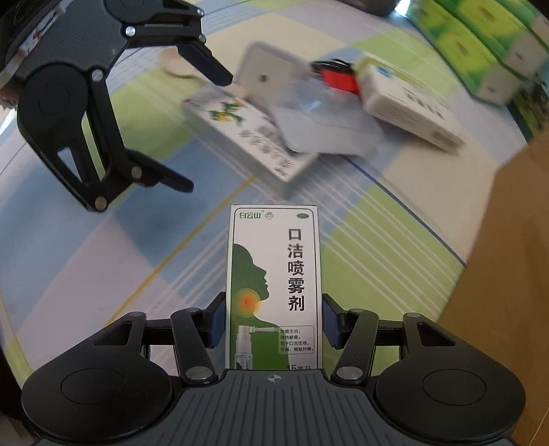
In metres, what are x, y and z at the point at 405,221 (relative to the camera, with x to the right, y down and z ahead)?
(0.106, -0.013, 0.188)

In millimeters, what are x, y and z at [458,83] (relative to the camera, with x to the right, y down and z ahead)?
(280, -234, 260)

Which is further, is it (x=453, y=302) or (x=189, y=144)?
(x=189, y=144)

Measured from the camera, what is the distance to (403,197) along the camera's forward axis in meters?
0.20

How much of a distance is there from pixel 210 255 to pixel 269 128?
10.2 centimetres

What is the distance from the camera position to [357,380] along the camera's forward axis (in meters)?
0.05

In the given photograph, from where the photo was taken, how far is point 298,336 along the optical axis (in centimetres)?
12.1

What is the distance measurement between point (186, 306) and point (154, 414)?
0.13 metres

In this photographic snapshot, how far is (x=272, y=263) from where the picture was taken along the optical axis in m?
0.14

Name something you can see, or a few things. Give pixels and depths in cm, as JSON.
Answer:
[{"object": "green-and-white spray box", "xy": [274, 284], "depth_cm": 13.1}]

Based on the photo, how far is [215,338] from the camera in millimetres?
100

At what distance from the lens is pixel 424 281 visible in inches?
6.87

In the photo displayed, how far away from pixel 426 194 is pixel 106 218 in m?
0.27

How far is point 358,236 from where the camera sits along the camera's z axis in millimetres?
183

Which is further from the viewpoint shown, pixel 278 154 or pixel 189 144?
pixel 189 144

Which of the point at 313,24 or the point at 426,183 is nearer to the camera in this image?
the point at 426,183

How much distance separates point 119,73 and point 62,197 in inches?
7.02

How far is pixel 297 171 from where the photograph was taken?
0.17 metres
